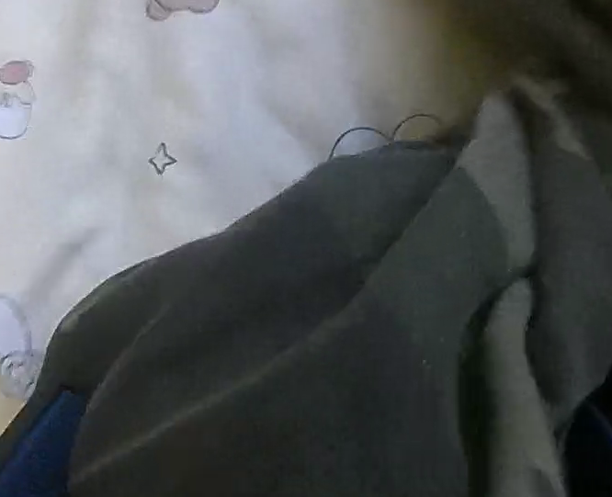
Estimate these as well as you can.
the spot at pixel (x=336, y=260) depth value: 0.088 metres
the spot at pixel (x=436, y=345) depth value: 0.077 metres
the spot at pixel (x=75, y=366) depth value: 0.098 metres
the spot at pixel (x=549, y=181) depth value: 0.088 metres
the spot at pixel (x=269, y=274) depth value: 0.089 metres
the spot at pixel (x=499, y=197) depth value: 0.087 metres
